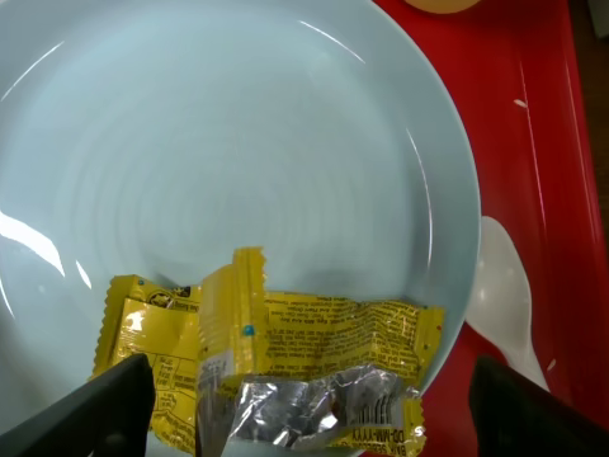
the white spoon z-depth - 163 millimetres
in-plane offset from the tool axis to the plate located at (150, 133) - left: 59 millimetres; up: 38 millimetres
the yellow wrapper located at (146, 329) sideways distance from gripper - left: 52 millimetres
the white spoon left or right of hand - right
